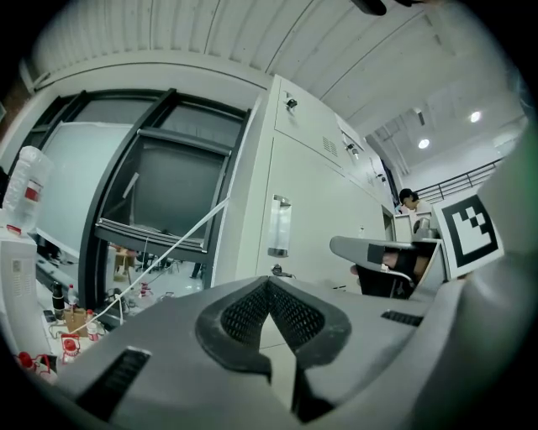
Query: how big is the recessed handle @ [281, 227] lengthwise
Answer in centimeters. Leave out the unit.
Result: 10.5
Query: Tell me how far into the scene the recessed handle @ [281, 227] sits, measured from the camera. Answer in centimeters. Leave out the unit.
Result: 21.9
